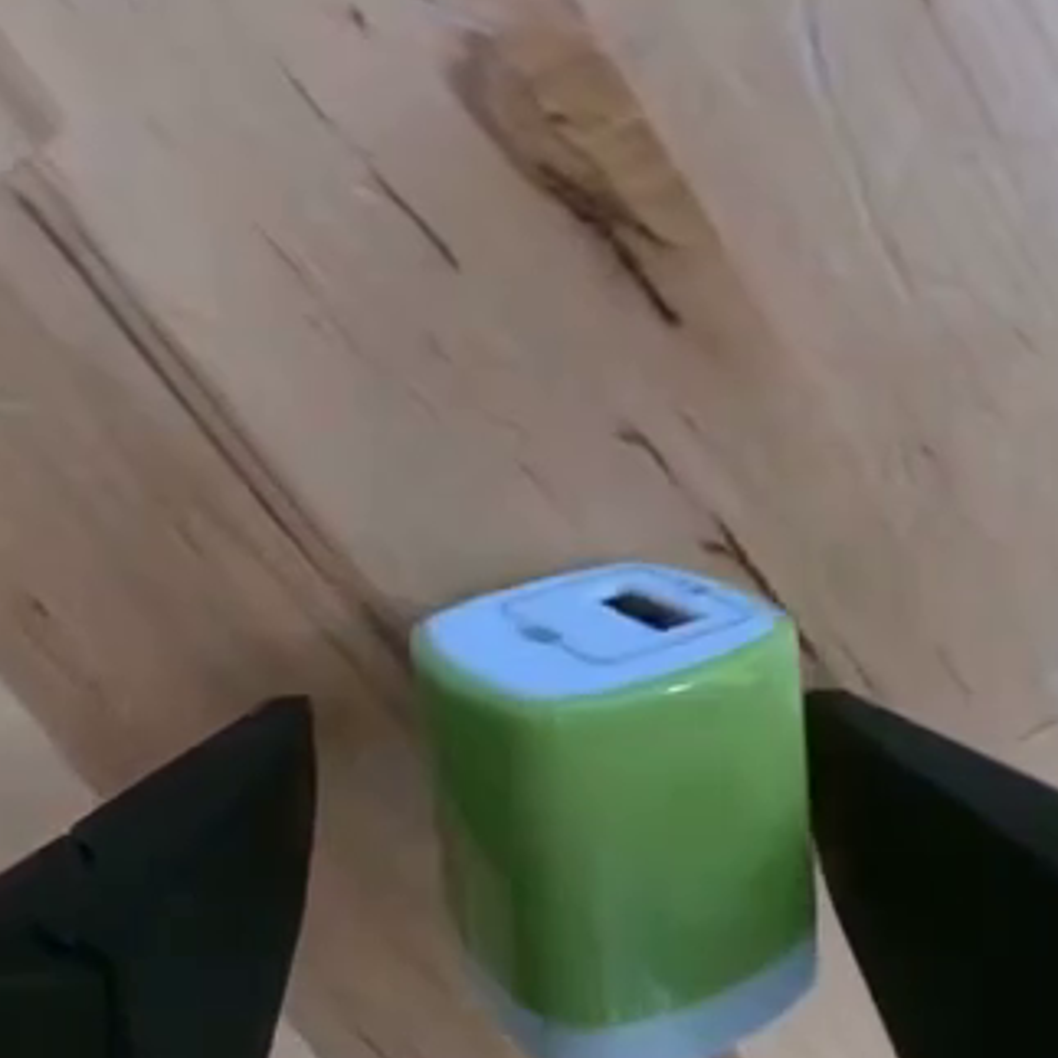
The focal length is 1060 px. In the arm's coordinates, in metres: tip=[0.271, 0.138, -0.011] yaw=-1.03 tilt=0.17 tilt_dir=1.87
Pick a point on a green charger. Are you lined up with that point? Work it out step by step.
Green charger: at (623, 820)
Spot straight below the gripper: (585, 738)
Offset right in the picture ≈ 0.004 m
Offset up in the picture ≈ 0.005 m (measured parallel to the ground, though from here the point appears below the landing spot)
Picture right, in the arm's axes = (cos(yaw), sin(yaw)) = (cos(-1.03), sin(-1.03)) = (0.515, -0.857)
Picture up, in the arm's axes = (-sin(yaw), cos(yaw)) = (0.857, 0.515)
Move = offset right · picture right + offset up · picture up = 0.004 · (0.515, -0.857) + 0.005 · (0.857, 0.515) = (0.006, -0.001) m
New position = tip + move = (0.271, 0.138) + (0.006, -0.001) = (0.277, 0.137) m
Distance to move = √(0.006² + (-0.001)²) = 0.006 m
Lined up (within 0.02 m)? 0.006 < 0.02, so yes
